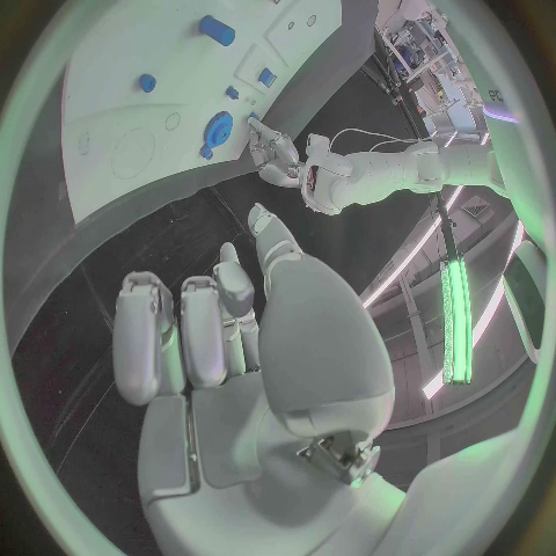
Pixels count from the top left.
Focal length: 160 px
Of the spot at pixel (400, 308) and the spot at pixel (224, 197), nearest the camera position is the spot at pixel (224, 197).
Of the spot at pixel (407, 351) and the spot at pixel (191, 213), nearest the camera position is the spot at pixel (191, 213).
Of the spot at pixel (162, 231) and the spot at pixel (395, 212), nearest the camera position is the spot at pixel (162, 231).
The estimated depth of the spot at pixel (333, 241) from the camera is 110.9cm.
